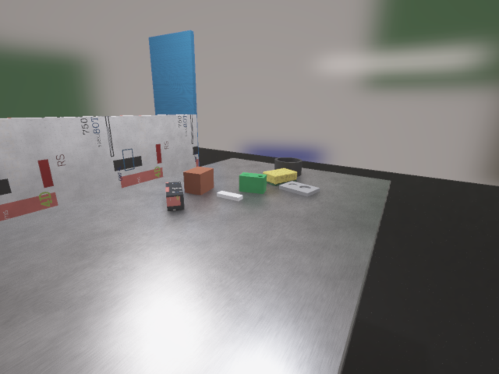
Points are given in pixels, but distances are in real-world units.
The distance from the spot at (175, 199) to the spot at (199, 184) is 10.5 cm.
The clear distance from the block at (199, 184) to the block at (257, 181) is 7.4 cm.
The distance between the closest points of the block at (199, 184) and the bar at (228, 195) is 4.1 cm.
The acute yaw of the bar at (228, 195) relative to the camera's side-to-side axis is 29 degrees.
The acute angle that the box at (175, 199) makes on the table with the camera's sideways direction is 72 degrees.
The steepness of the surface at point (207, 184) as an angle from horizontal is 90 degrees.
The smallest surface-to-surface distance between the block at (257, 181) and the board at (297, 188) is 3.9 cm.
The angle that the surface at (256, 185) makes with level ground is 90 degrees.
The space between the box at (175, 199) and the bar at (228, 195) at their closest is 8.3 cm.
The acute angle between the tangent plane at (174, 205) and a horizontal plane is 90 degrees.
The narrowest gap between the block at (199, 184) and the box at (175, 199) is 1.8 cm.
